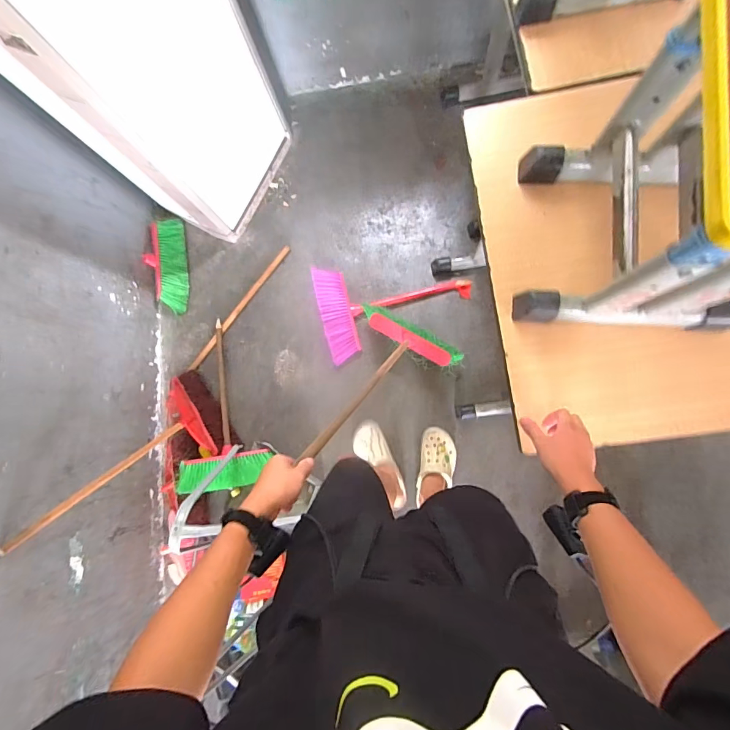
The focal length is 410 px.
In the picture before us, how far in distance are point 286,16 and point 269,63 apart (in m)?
0.181

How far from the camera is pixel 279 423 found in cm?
151.5

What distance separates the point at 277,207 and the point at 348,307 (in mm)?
510

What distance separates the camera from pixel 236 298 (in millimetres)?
1605

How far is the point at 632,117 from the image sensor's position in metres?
0.590

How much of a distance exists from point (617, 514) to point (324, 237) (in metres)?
1.279

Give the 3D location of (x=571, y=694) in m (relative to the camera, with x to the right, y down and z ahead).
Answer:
(0.155, 0.247, 0.310)

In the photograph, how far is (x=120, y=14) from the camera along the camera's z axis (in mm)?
885

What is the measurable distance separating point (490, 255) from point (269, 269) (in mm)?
1011

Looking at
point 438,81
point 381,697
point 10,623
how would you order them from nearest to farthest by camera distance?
point 381,697 < point 10,623 < point 438,81

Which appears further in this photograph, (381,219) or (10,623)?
(381,219)

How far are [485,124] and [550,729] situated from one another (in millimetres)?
857

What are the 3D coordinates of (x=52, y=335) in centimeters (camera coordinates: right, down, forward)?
(-84.3, -7.9, 111.4)

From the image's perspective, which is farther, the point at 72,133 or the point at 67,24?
the point at 72,133

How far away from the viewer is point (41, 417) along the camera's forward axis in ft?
3.490

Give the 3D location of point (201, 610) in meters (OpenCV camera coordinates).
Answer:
(-0.174, 0.261, 0.439)

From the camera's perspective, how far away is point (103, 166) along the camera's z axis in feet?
4.446

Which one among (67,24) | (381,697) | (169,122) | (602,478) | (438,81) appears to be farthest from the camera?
(438,81)

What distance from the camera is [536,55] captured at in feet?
2.642

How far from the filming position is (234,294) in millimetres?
1605

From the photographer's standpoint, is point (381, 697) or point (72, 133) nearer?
point (381, 697)

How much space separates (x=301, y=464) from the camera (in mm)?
644

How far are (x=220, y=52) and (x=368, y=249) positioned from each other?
0.727 m
